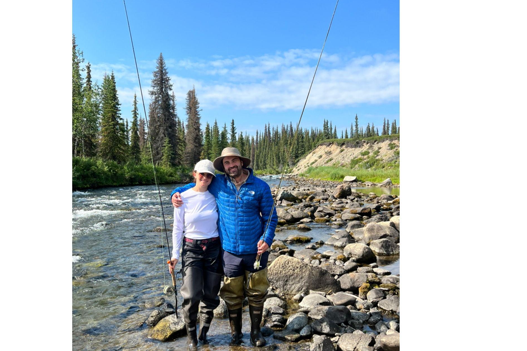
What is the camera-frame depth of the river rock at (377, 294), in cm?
606.6
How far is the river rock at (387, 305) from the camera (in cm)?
567.2
